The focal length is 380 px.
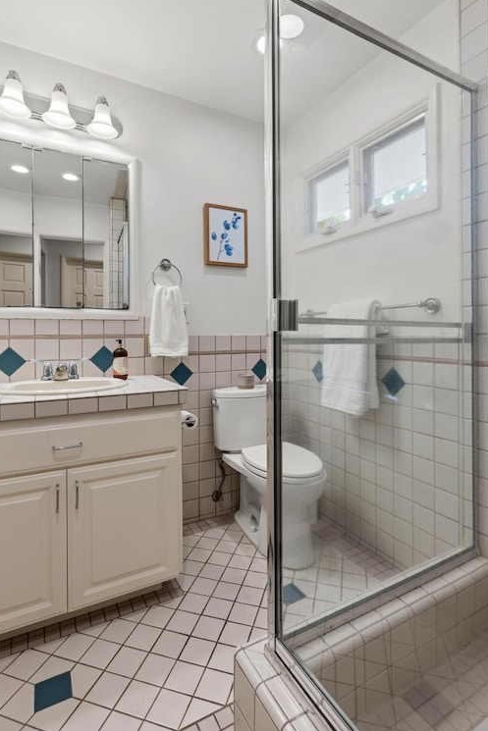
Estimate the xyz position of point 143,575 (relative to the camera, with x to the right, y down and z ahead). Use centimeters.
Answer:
(-37, 77, 149)

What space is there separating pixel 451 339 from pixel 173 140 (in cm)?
172

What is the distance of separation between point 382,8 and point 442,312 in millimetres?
1000

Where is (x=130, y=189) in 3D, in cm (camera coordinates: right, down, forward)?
(-58, -90, 186)

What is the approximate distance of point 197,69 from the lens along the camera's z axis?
1.75 m

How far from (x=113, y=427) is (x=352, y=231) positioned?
1.05 m

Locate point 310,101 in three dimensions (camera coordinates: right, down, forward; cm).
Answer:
(19, -77, 104)

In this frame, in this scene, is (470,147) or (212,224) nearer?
(470,147)

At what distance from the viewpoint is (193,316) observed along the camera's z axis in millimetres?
2073

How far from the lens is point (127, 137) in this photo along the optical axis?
6.11 ft

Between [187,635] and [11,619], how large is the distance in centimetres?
57

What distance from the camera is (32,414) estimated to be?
1256 mm

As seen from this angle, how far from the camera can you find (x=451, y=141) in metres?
1.09

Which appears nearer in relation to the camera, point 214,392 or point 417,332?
point 417,332

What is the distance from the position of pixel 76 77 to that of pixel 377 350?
6.26 ft

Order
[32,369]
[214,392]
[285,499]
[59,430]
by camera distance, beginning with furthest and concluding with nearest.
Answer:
1. [214,392]
2. [32,369]
3. [59,430]
4. [285,499]

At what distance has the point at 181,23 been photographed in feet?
4.84

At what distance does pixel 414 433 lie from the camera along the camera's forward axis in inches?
45.4

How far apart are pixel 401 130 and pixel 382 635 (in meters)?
1.37

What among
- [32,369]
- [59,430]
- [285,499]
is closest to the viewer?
[285,499]

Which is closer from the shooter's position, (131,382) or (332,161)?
(332,161)

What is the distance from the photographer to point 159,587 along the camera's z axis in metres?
1.62

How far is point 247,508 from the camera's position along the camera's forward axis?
209 centimetres
